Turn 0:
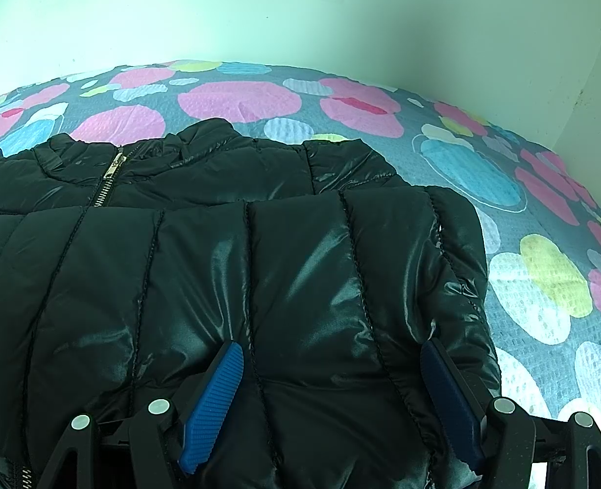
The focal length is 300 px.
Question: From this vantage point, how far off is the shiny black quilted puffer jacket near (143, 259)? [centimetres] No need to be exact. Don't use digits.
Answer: Twelve centimetres

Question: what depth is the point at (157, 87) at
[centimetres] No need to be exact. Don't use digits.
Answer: Thirty-five centimetres

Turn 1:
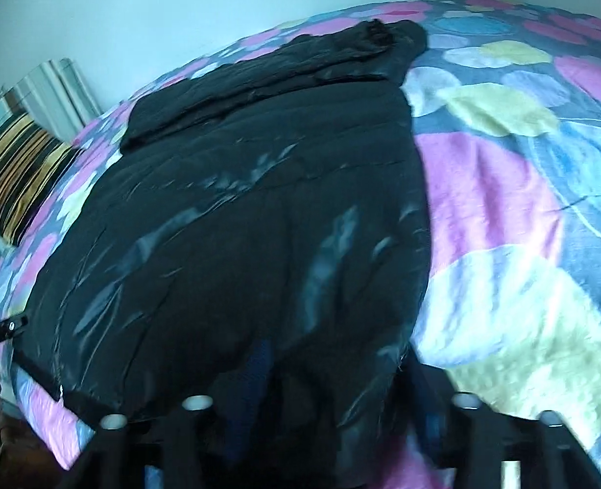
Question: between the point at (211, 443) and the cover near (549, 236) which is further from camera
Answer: The cover near (549, 236)

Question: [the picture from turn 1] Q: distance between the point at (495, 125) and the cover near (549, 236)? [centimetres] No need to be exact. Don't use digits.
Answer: Eleven centimetres

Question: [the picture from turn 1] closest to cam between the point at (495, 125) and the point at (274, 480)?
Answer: The point at (274, 480)

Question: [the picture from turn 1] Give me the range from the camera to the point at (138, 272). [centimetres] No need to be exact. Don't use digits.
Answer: Eighteen centimetres

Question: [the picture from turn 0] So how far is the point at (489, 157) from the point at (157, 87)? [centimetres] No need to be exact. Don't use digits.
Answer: Fifty centimetres

